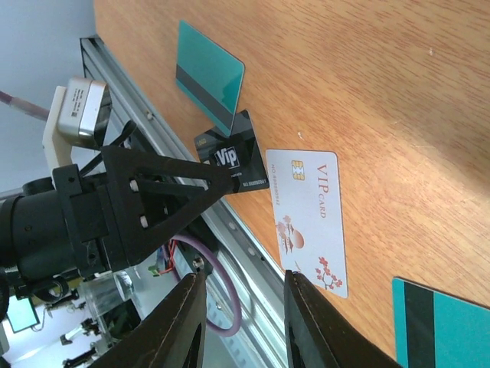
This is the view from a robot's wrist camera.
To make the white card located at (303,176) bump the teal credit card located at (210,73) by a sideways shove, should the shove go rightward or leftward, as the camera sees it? leftward
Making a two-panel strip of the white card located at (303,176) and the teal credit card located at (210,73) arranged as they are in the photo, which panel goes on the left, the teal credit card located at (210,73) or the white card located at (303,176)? the teal credit card
